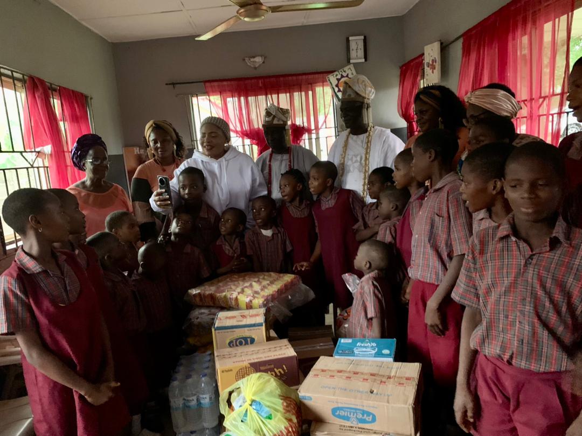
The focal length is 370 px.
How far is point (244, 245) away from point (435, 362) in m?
1.43

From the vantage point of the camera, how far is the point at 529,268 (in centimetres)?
112

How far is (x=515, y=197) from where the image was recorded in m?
1.12

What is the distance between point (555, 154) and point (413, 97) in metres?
4.77

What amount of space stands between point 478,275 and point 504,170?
0.40 m

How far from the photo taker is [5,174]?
3.19 m

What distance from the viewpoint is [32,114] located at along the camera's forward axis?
3.65m

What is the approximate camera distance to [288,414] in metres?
1.28

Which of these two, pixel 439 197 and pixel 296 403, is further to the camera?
pixel 439 197

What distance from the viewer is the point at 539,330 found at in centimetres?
110

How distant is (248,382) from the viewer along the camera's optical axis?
1.38 m

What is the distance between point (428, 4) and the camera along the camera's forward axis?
5031 mm

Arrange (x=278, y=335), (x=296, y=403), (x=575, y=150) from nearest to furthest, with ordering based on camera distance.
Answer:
(x=296, y=403) < (x=575, y=150) < (x=278, y=335)

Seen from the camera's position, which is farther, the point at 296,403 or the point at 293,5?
the point at 293,5

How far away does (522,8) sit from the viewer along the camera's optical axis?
3164mm

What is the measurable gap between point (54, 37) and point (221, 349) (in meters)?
4.33

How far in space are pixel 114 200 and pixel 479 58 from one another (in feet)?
12.1

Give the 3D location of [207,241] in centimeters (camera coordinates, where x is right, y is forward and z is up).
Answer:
(-58, 263, -17)

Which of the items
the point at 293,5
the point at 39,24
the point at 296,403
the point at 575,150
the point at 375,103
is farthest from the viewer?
the point at 375,103

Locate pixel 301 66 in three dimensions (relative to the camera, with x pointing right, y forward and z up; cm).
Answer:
(17, 604, 245)

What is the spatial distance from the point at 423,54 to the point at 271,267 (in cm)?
407

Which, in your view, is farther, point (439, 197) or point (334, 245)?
point (334, 245)

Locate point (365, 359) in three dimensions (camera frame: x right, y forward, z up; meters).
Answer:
(0.31, 1.54, -0.58)
